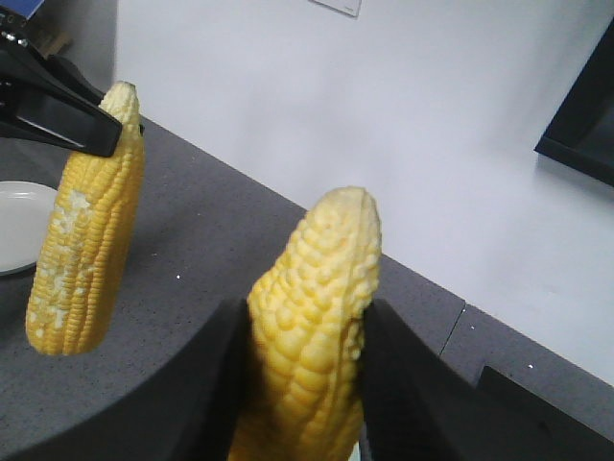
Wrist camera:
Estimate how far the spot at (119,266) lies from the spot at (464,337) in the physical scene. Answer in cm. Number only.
57.2
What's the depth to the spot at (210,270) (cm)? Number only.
72.3
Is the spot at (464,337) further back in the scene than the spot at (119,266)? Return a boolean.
True
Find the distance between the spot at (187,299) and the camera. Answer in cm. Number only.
67.1
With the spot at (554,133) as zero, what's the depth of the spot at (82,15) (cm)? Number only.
43.0
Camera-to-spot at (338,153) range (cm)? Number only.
79.4
